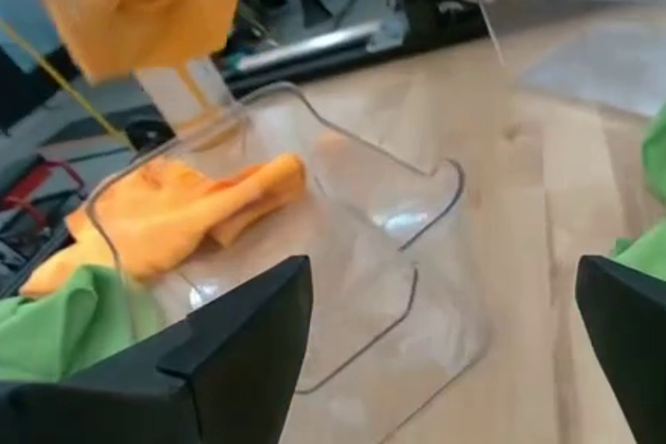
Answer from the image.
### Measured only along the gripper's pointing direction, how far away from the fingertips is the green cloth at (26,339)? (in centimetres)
19.1 centimetres

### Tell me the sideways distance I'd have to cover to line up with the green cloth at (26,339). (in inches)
left 10.8 inches

